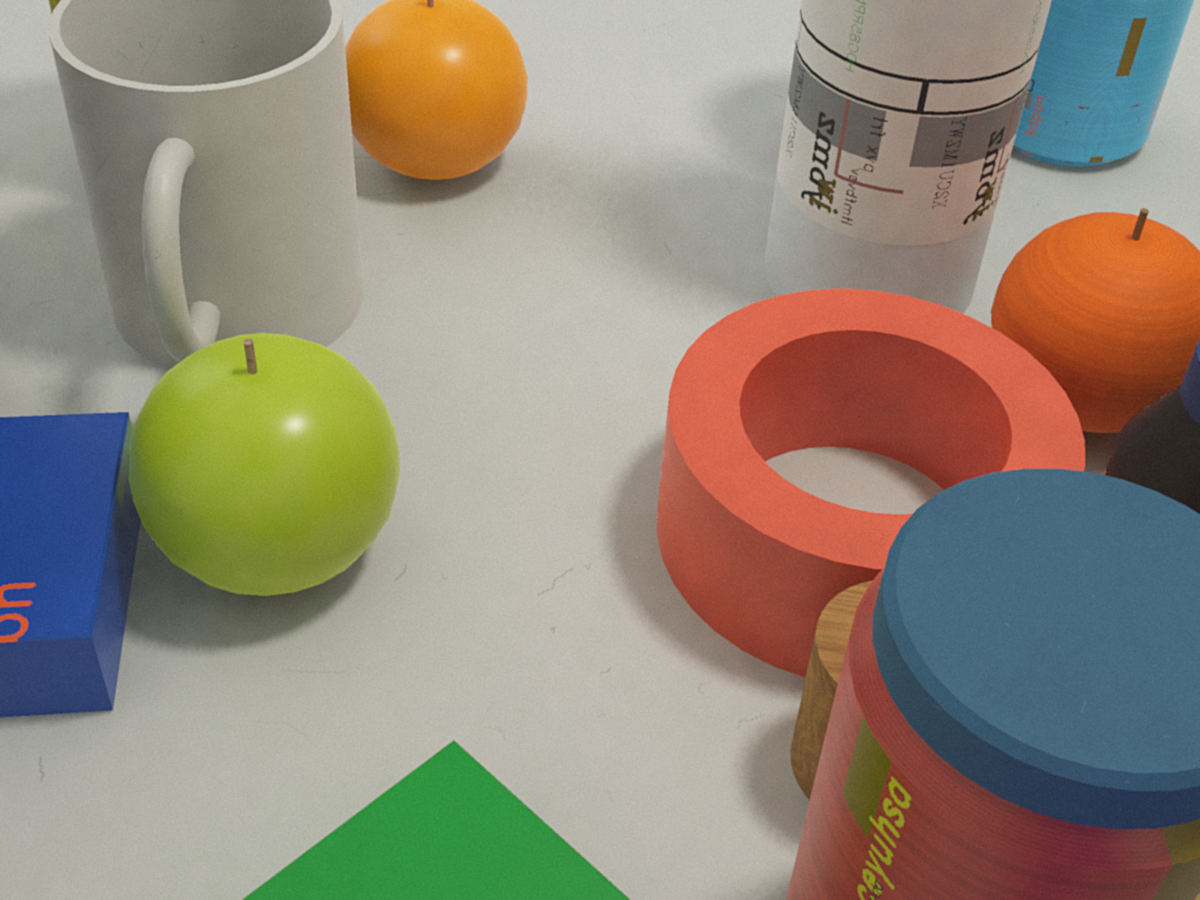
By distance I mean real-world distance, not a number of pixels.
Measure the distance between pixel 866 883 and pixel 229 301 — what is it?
28.4cm

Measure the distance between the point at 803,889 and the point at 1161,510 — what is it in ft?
0.358

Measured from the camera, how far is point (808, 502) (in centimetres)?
40.5

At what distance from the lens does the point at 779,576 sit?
40.2 cm

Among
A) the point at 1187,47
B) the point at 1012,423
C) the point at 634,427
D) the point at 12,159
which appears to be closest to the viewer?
the point at 1012,423

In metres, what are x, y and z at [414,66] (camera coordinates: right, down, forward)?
(-0.065, -0.135, 0.543)

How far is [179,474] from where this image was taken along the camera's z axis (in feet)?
1.291

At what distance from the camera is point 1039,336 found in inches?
18.44

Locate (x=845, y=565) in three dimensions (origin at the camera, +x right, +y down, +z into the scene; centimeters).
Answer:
(6.2, 2.9, 39.0)

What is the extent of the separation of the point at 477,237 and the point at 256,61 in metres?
0.100

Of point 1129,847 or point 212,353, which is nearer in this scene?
point 1129,847

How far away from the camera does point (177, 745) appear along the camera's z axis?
0.398 meters

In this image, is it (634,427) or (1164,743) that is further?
(634,427)

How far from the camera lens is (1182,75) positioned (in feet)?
2.206

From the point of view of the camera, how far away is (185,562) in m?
0.408

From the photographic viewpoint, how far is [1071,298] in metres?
0.461

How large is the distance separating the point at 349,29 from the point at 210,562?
0.342 meters
